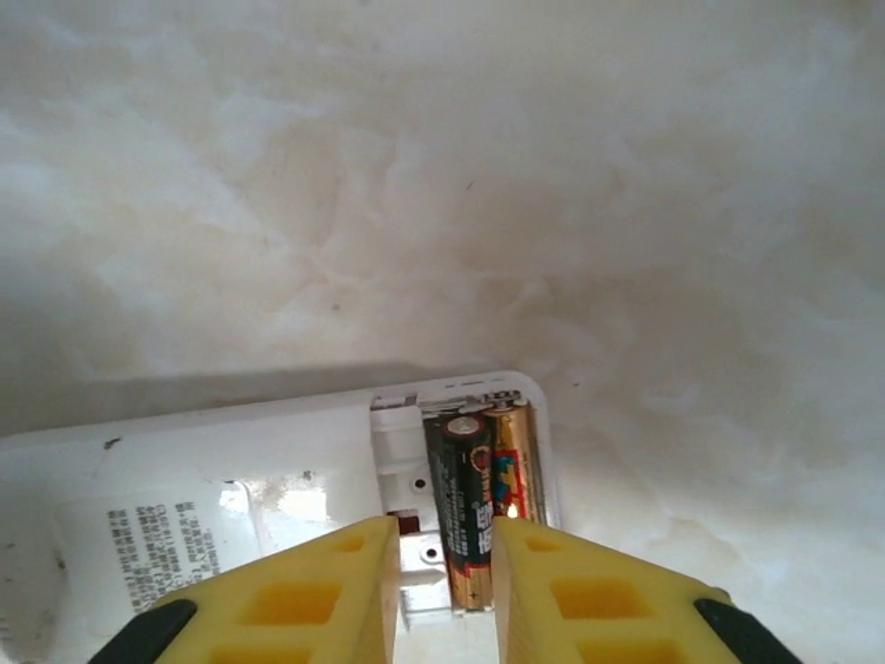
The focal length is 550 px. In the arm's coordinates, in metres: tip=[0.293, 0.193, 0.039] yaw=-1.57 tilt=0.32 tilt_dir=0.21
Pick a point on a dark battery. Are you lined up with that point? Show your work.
Dark battery: at (459, 439)
Where the gripper would land: (451, 500)
Gap right in the image ≈ 0.001 m
Gap up in the image ≈ 0.013 m
Image right, in the arm's axes = (cos(yaw), sin(yaw)) = (cos(-1.57), sin(-1.57)) = (0.001, -1.000)
Image up, in the arm's axes = (-sin(yaw), cos(yaw)) = (1.000, 0.001)
Move = gap right × image right + gap up × image up = 0.001 × (0.001, -1.000) + 0.013 × (1.000, 0.001) = (0.013, -0.001) m
New position = tip + move = (0.293, 0.193) + (0.013, -0.001) = (0.306, 0.192) m
Distance to move = √(0.013² + (-0.001)²) = 0.013 m
Lined up (within 0.02 m)? 0.013 < 0.02, so yes
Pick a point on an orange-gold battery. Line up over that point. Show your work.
Orange-gold battery: at (515, 466)
Where the gripper would land: (451, 500)
Gap right in the image ≈ 0.013 m
Gap up in the image ≈ 0.006 m
Image right, in the arm's axes = (cos(yaw), sin(yaw)) = (cos(-1.57), sin(-1.57)) = (0.001, -1.000)
Image up, in the arm's axes = (-sin(yaw), cos(yaw)) = (1.000, 0.001)
Move = gap right × image right + gap up × image up = 0.013 × (0.001, -1.000) + 0.006 × (1.000, 0.001) = (0.006, -0.013) m
New position = tip + move = (0.293, 0.193) + (0.006, -0.013) = (0.299, 0.180) m
Distance to move = √(0.006² + (-0.013)²) = 0.014 m
Lined up already (within 0.02 m)? 0.014 < 0.02, so yes
